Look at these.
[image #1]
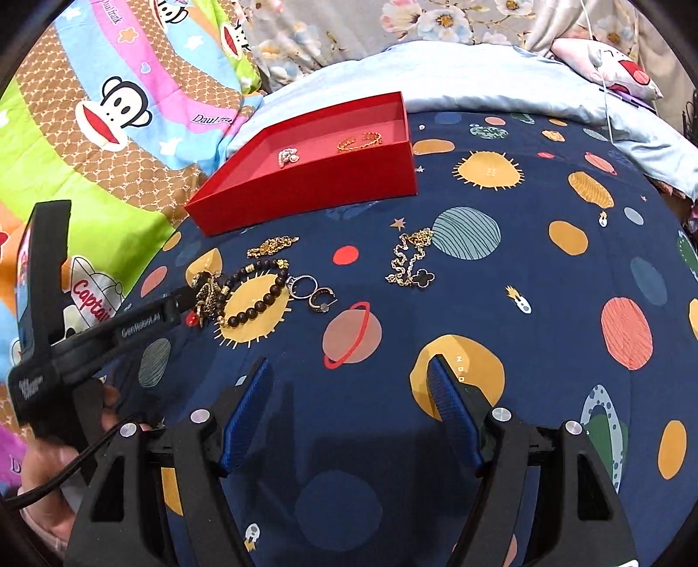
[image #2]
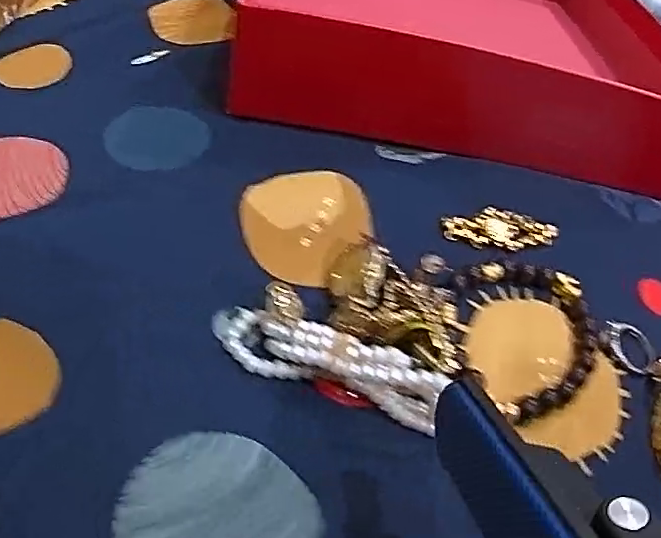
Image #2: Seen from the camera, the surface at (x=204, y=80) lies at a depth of 25.3 centimeters.
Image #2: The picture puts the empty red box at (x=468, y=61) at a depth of 21.9 centimeters.
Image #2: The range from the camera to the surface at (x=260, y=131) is 23.4 centimeters.
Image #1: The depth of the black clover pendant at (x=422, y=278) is 16.2 centimeters.
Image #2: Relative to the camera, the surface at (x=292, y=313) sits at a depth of 16.9 centimeters.
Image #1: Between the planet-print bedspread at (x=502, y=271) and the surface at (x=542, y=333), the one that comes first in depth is the surface at (x=542, y=333).
